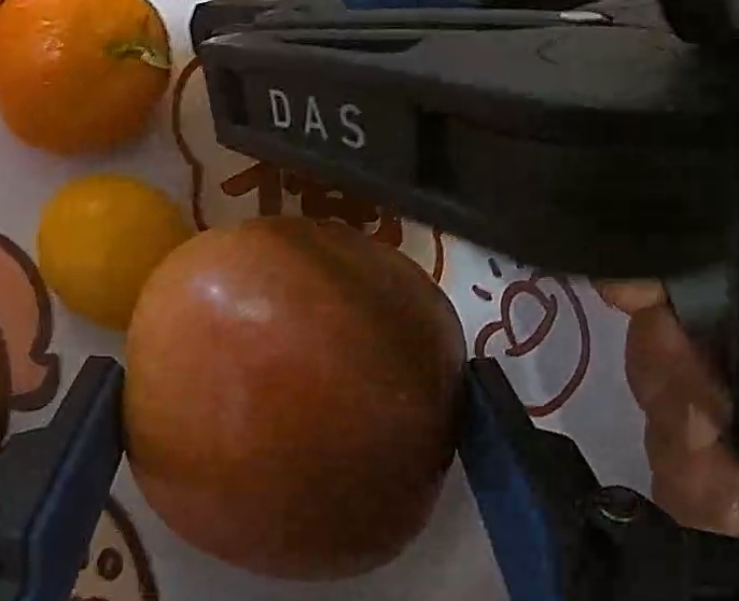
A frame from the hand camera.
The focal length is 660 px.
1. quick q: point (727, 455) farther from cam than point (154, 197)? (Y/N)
N
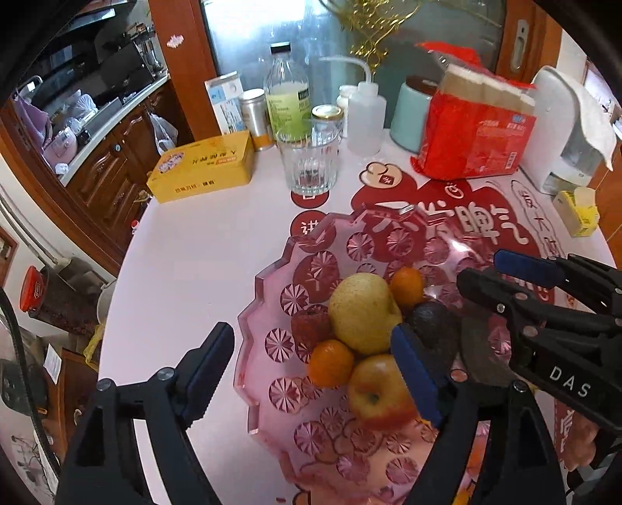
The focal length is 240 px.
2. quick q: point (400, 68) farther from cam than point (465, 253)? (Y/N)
Y
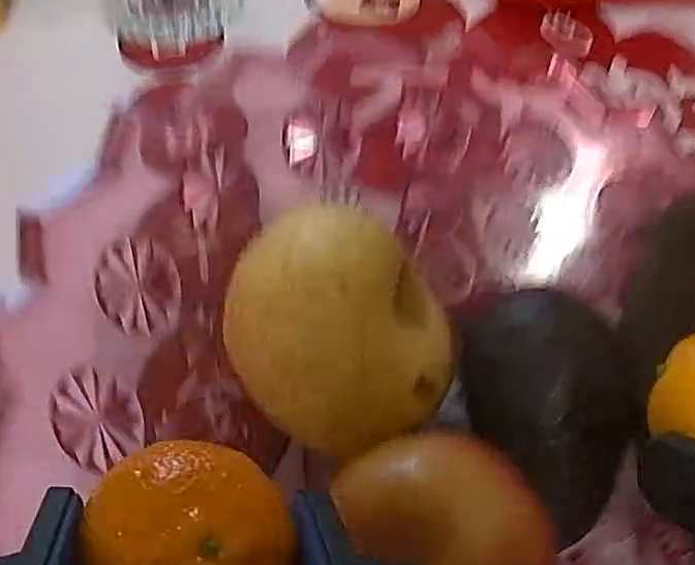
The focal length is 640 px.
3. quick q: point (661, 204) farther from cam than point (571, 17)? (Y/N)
N
